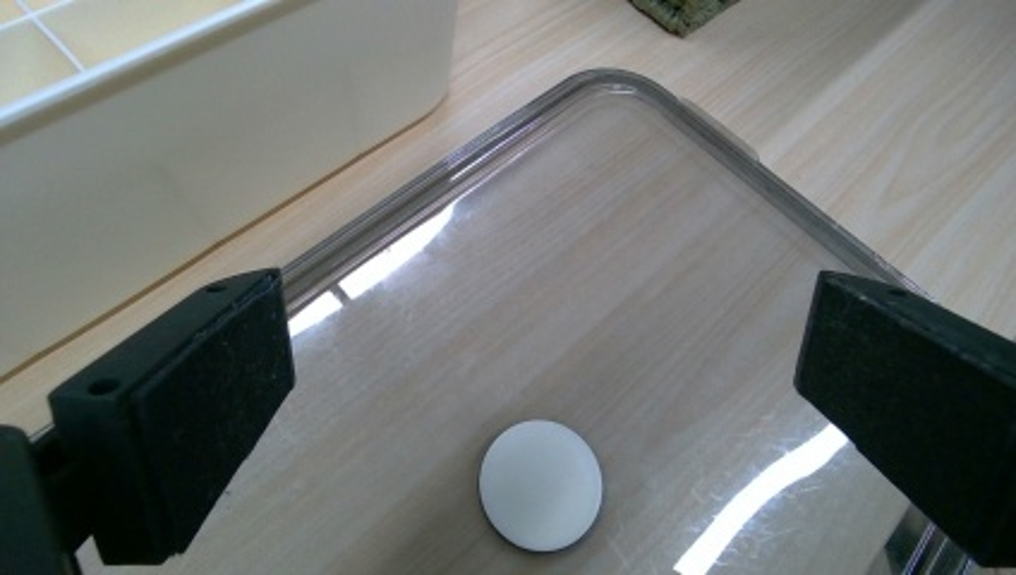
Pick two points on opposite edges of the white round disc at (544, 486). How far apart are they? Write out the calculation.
Real size ≈ 3.4 cm
Opposite edges: (480, 486), (600, 486)
Size in pixels = 600 - 480 = 120 px
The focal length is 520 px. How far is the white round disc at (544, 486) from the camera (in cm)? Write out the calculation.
Depth = focal length · real size / size in pixels = 520 · 3.4 / 120 = 14.7 cm
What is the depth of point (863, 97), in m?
0.24
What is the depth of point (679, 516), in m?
0.15
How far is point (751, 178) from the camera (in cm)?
20.8
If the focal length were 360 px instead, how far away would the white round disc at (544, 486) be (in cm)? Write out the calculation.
Depth = focal length · real size / size in pixels = 360 · 3.4 / 120 = 10.2 cm
